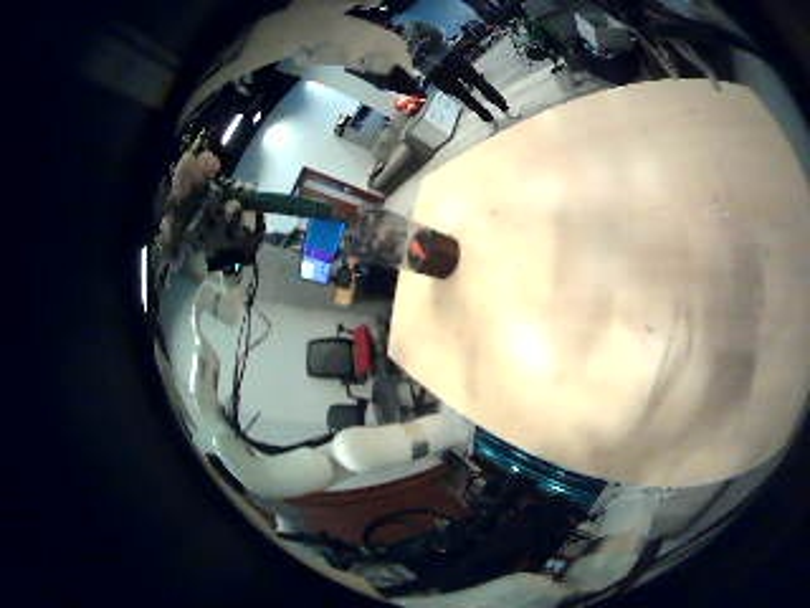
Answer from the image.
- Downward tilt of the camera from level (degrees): 25
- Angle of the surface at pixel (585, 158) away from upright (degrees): 90
